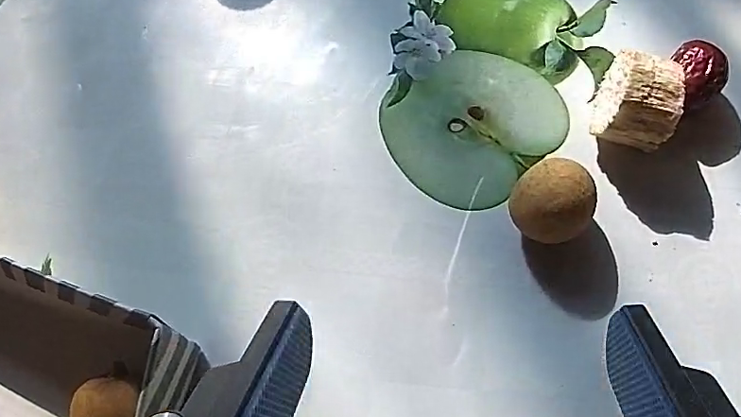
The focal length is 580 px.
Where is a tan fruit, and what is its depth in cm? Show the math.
Position in the image: (550, 204)
Edges: (523, 233), (585, 170)
Size in pixels = sqrt((585 - 523)^2 + (233 - 170)^2) = 88 px
Physical size: about 2.5 cm
Depth = focal length * physical size / size in pixels = 580 * 2.5 / 88 = 16.5 cm
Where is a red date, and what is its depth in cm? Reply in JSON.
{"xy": [702, 63], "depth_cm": 17.8}
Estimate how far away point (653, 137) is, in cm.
17.0
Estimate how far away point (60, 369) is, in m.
0.145
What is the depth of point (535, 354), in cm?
15.9
